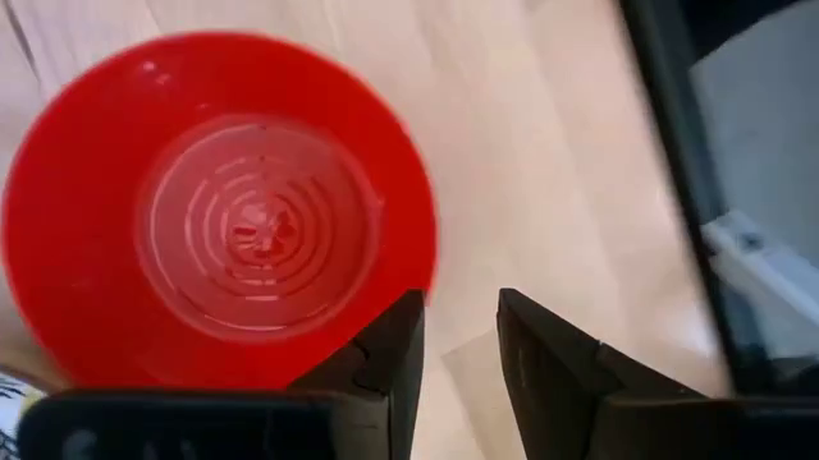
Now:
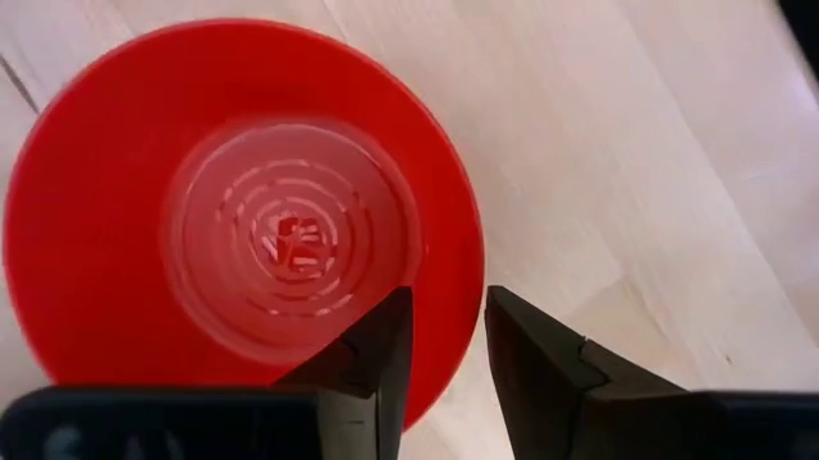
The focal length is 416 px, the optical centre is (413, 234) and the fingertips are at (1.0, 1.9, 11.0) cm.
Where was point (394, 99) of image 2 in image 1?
[375, 114]
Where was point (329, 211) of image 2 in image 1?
[296, 206]
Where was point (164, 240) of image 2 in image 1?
[137, 226]
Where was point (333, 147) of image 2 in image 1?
[306, 149]
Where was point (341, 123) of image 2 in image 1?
[318, 130]
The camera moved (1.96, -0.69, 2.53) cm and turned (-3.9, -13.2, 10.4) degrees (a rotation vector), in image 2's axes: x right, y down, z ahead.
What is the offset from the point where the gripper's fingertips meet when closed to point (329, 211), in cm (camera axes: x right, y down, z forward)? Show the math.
Match in image 1: (296, 206)
Lens distortion: small
With the camera's turn undone = (296, 206) rotated by (3.9, 13.2, -10.4) degrees = (388, 191)
Disparity in x = 388 - 329 = 59 px
Pixels from centre = 388 - 413 = -25 px
Depth = (focal length * move right - pixels from centre * move ahead) / disparity = (416 * 1.96 - (-25) * 2.53) / 59 = (815.36 - (-63.25)) / 59 = 878.61 / 59 = 14.9 cm
Right of the camera = (x - centre x) * depth / focal length = (329 - 413) * 14.9 / 416 = -3.0 cm
Down from the camera = (y - centre y) * depth / focal length = (211 - 234) * 14.9 / 416 = -0.8 cm
Offset = (right, down, depth) - fingertips = (-3.0, -0.8, 14.9) - (1.0, 1.9, 11.0) = (-4.0, -2.7, 3.9) cm
Is that point where the fingertips would close? no
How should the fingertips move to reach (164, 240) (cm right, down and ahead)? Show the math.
Match in image 1: (137, 226)
Lens distortion: small
With the camera's turn undone = (137, 226) rotated by (3.9, 13.2, -10.4) degrees = (258, 237)
Disparity in x = 258 - 164 = 94 px
Pixels from centre = 258 - 413 = -155 px
Depth = (focal length * move right - pixels from centre * move ahead) / disparity = (416 * 1.96 - (-155) * 2.53) / 94 = (815.36 - (-392.15)) / 94 = 1207.51 / 94 = 12.8 cm
Right of the camera = (x - centre x) * depth / focal length = (164 - 413) * 12.8 / 416 = -7.7 cm
Down from the camera = (y - centre y) * depth / focal length = (240 - 234) * 12.8 / 416 = 0.2 cm
Offset = (right, down, depth) - fingertips = (-7.7, 0.2, 12.8) - (1.0, 1.9, 11.0) = (-8.7, -1.7, 1.8) cm
Is that point where the fingertips would close? no
